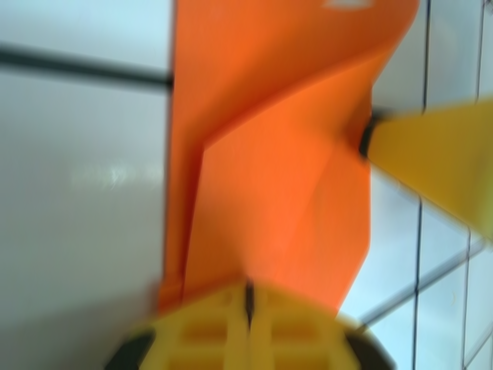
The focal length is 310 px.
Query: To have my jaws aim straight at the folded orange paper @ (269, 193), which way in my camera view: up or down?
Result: Going by the hand-eye camera, the hand must shift toward the folded orange paper @ (269, 193) up.
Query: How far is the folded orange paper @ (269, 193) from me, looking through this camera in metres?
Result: The folded orange paper @ (269, 193) lies at roughly 0.097 metres from the camera.
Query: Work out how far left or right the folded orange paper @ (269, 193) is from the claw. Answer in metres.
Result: The lateral offset of the folded orange paper @ (269, 193) from the gripper fingertips is 0.006 metres to the right.
